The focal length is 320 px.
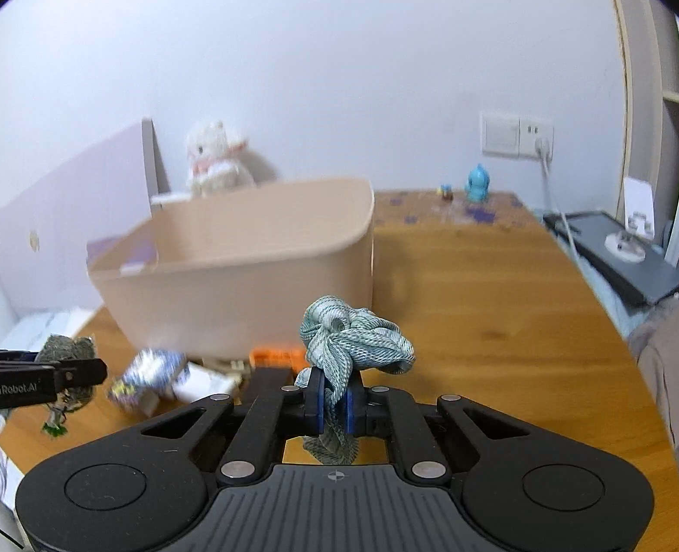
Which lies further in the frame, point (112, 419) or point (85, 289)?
point (85, 289)

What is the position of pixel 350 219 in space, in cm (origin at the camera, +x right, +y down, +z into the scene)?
(1.4, -7.0, 40.0)

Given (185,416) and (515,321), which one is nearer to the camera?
(185,416)

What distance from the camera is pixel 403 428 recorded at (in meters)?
0.071

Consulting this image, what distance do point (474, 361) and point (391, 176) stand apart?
520 millimetres

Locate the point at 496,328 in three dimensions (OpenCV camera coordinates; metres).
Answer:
(0.158, 0.050, 0.297)

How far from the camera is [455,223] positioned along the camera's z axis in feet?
1.713

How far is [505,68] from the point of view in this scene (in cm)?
51.3

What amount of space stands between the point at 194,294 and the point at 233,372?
0.281ft

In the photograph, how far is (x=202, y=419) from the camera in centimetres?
7.2

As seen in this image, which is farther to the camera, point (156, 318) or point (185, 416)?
point (156, 318)

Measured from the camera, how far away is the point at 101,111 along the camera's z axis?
0.675 meters

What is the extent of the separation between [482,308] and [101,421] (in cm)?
42.2

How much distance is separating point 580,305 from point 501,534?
37.0 cm

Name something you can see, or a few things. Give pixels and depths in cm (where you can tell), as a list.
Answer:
- teal checked cloth [353, 339]: 12.7 cm
- packet [63, 352]

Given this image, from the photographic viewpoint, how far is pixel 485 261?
0.408 metres

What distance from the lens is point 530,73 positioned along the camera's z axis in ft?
1.651

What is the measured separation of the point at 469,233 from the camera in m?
0.486
